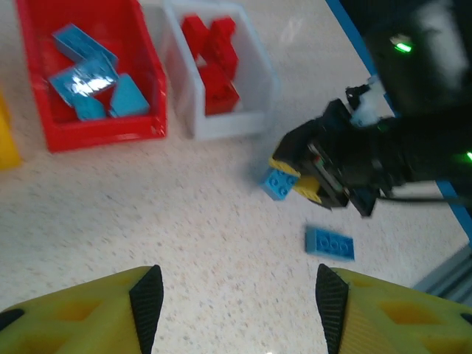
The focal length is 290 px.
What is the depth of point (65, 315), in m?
0.07
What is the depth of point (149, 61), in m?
0.32
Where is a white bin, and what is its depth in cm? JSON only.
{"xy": [256, 81], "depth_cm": 40.3}
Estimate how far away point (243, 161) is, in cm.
39.9
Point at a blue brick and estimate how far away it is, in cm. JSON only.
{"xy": [277, 184], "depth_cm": 33.7}
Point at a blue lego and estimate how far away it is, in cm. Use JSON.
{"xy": [321, 243], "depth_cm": 37.6}
